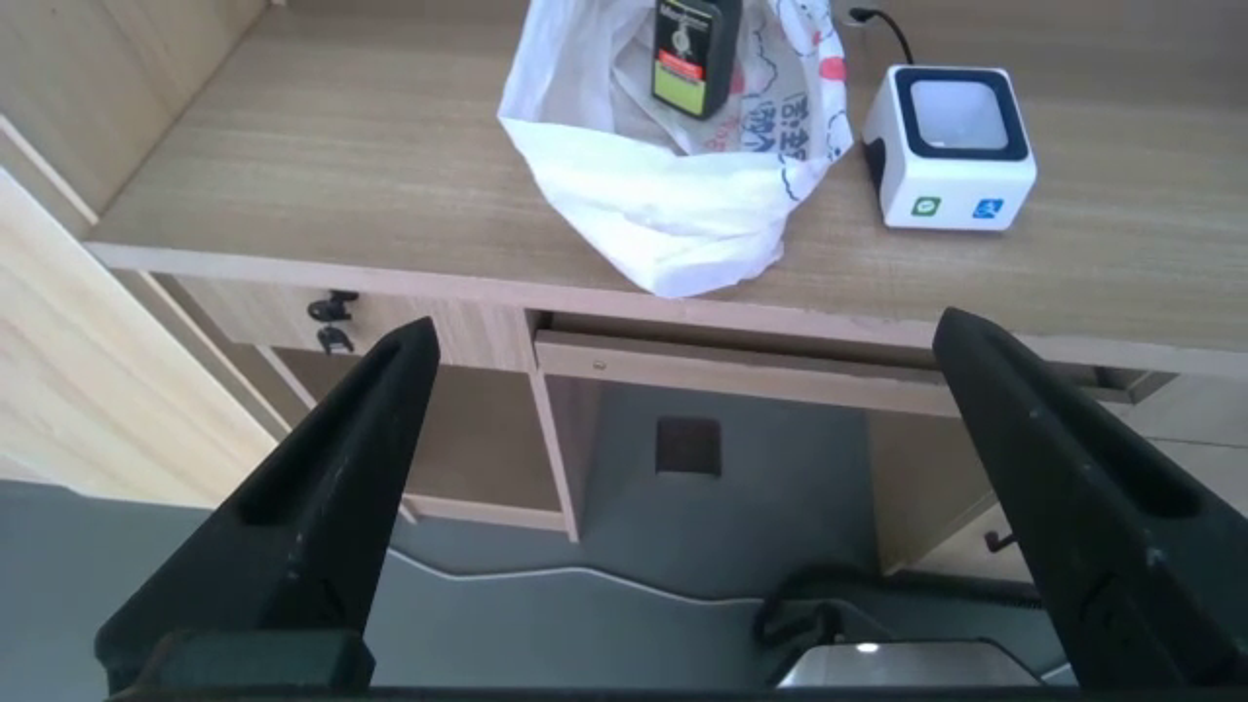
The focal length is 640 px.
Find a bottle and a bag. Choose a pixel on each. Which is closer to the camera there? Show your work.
Bottle: at (683, 30), depth ≈ 48.3 cm
Bag: at (677, 188), depth ≈ 39.8 cm
Compare the depths: 39.8 < 48.3
Answer: bag
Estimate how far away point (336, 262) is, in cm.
44.6
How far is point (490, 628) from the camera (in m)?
0.968
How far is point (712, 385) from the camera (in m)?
0.554
